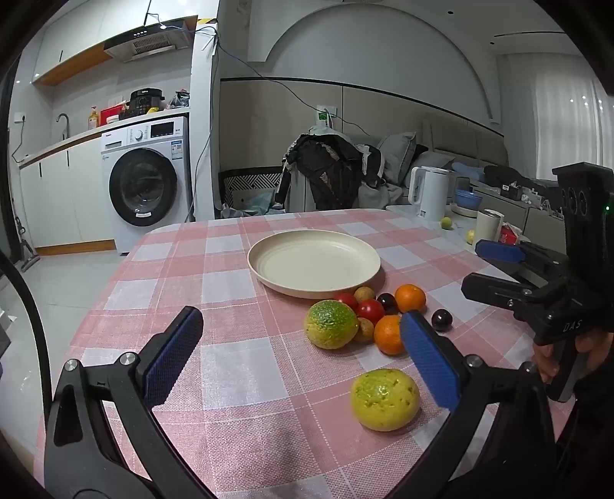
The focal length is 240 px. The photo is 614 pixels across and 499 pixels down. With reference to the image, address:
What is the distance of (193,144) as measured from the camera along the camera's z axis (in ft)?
3.94

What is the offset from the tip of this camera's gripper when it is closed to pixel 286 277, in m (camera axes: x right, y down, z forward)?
(-0.020, 0.018, 0.201)

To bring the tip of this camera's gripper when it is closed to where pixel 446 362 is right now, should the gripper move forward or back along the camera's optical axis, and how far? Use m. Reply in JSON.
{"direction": "back", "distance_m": 0.067}

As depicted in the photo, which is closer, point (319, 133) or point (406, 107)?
point (319, 133)

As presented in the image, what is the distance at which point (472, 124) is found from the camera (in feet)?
7.06

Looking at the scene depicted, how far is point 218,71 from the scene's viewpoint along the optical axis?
1304mm

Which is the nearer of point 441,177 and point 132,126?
point 441,177

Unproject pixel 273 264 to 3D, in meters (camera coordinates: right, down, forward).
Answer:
(-0.043, 0.038, 0.364)

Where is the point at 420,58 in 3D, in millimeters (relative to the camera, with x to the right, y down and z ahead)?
(1304, -1969, 1737)

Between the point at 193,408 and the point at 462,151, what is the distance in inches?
117.02

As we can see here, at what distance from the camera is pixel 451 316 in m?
0.22

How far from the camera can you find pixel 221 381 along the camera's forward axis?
17.2cm

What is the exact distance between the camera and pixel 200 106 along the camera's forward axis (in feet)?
3.67

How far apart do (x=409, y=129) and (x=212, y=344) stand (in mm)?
2435

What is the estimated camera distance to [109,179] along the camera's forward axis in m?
1.04

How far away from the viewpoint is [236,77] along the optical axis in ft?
4.96

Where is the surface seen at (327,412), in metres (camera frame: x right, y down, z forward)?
(0.021, 0.136, 0.149)

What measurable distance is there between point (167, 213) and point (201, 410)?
1358mm

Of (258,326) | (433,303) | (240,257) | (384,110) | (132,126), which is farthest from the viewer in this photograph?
(384,110)

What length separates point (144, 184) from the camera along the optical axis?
1306mm

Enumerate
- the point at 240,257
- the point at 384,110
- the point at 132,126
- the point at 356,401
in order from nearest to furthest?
the point at 356,401 < the point at 240,257 < the point at 132,126 < the point at 384,110

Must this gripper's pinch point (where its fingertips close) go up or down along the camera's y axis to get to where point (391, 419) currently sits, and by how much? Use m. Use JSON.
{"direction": "down", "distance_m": 0.080}

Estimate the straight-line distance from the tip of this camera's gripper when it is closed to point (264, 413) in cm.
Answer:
10.6

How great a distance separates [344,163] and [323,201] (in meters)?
0.24

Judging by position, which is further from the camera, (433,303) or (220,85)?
(220,85)

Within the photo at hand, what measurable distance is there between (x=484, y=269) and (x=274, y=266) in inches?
15.53

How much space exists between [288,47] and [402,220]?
6.074ft
